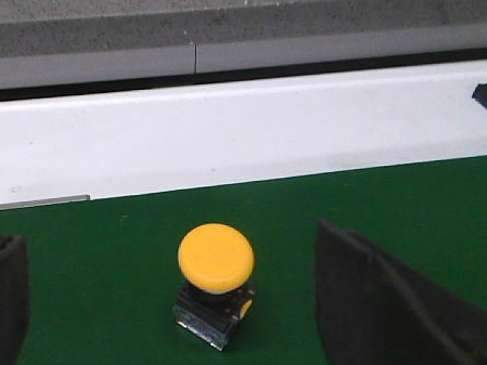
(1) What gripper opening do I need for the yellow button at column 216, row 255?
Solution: About 3.8 cm
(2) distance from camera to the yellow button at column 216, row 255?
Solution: About 27.5 cm
